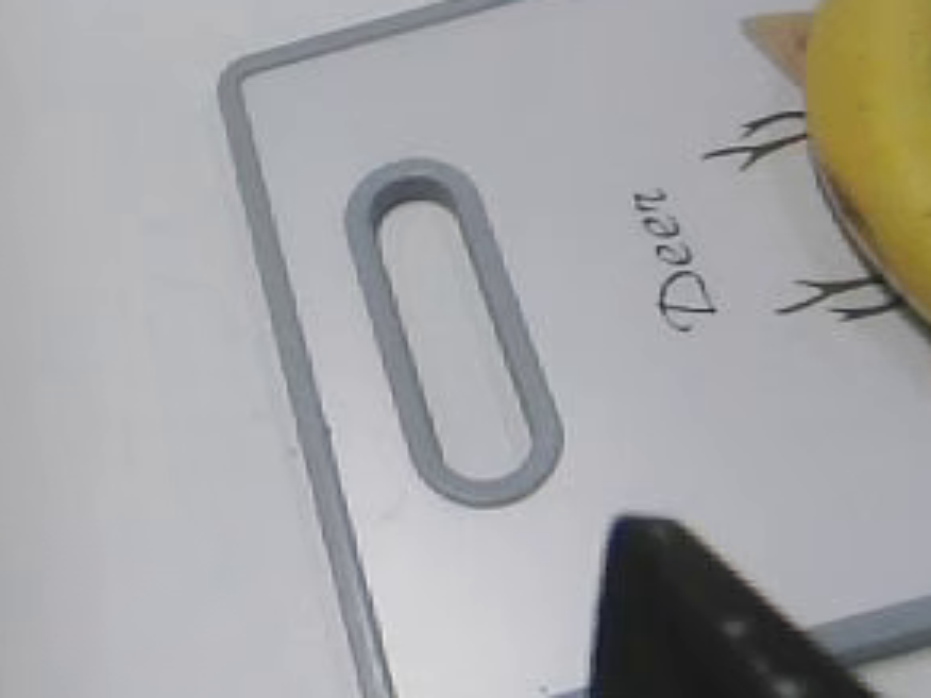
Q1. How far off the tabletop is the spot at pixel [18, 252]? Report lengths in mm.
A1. 0 millimetres

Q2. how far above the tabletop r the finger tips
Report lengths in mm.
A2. 264 millimetres

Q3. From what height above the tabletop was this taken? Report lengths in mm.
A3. 381 millimetres

